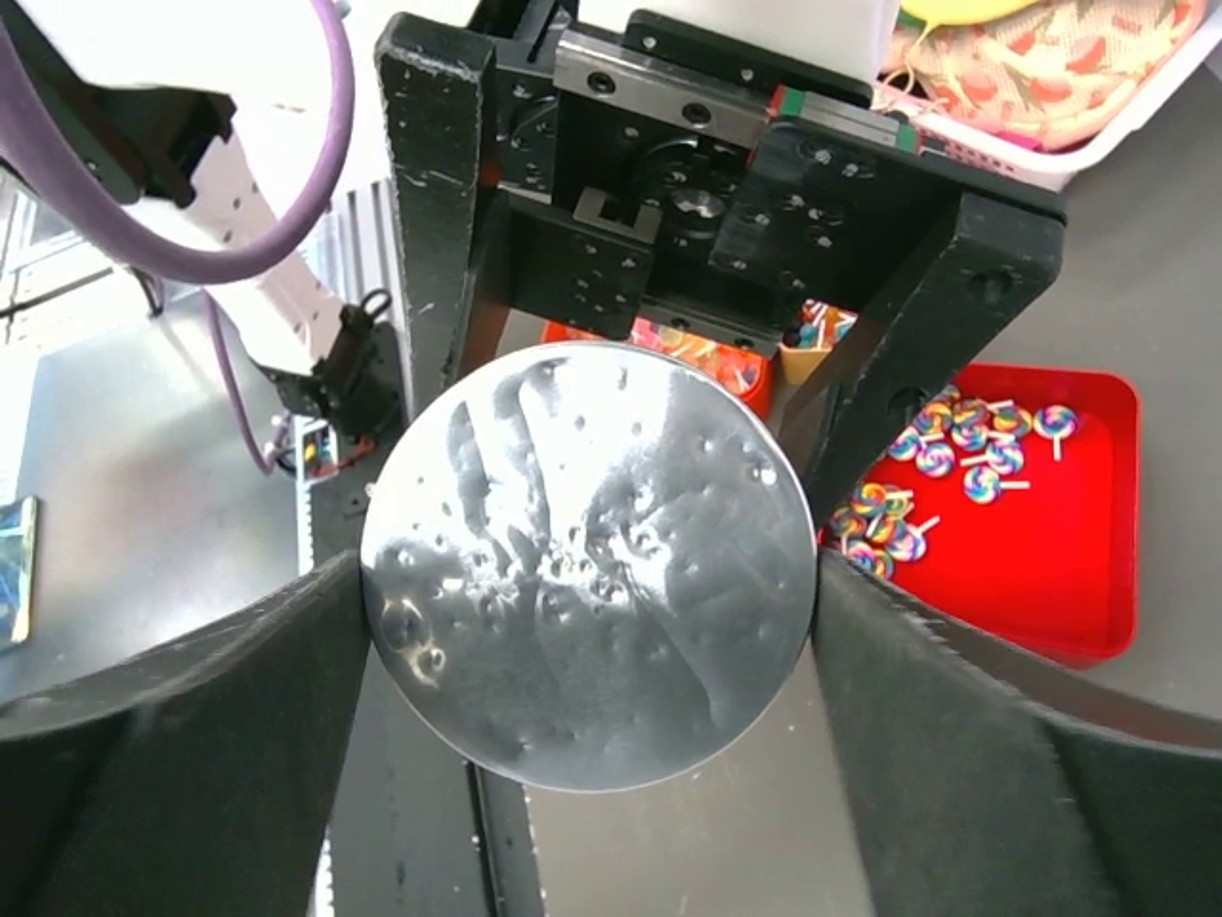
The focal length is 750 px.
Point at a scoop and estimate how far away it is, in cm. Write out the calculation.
Location: (587, 545)
Opposite edges: (429, 407), (747, 726)
Apparent span = sqrt((747 - 429)^2 + (726 - 407)^2) = 450 px
Actual span: about 8.2 cm
Distance from the camera = focal length * actual span / apparent span = 750 * 8.2 / 450 = 13.7 cm
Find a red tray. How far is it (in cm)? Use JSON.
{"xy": [1037, 564], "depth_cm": 49.8}
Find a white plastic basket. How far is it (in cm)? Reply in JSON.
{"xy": [1051, 170], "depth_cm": 50.5}
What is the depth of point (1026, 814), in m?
0.07
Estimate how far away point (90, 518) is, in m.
0.75
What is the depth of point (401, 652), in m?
0.14
